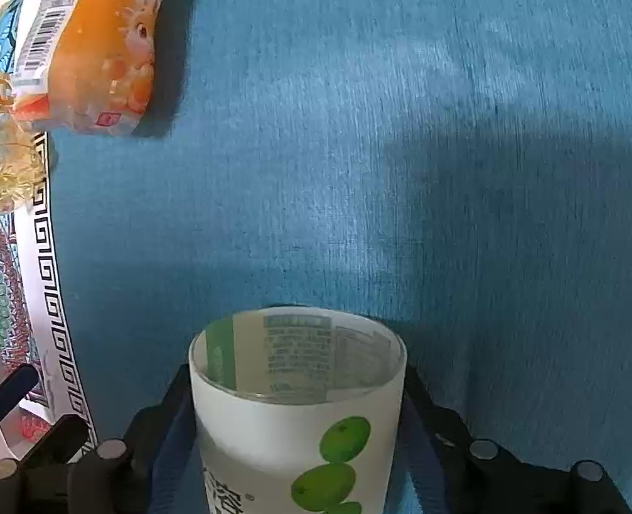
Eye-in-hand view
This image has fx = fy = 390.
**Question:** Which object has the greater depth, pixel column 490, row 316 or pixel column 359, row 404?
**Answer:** Pixel column 490, row 316, it's more distant.

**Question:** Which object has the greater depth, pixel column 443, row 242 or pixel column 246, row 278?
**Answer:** Pixel column 246, row 278, it's more distant.

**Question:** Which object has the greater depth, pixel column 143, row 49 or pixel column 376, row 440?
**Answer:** Pixel column 143, row 49, it's more distant.

